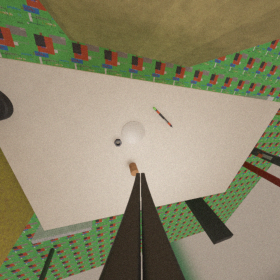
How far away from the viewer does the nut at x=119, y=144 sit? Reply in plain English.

The nut at x=119, y=144 sits about 15.5 inches away.

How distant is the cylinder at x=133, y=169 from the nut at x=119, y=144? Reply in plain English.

Around 4.8 inches, point to point.

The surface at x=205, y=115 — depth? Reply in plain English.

Estimated at 17.7 inches.

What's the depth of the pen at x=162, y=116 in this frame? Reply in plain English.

Around 15.3 inches.

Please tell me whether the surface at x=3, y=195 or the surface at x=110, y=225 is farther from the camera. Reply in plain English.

Probably the surface at x=110, y=225.

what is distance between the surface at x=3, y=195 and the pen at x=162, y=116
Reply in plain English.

Around 28.3 inches, point to point.

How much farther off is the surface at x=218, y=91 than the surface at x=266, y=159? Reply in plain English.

12.3 inches farther.

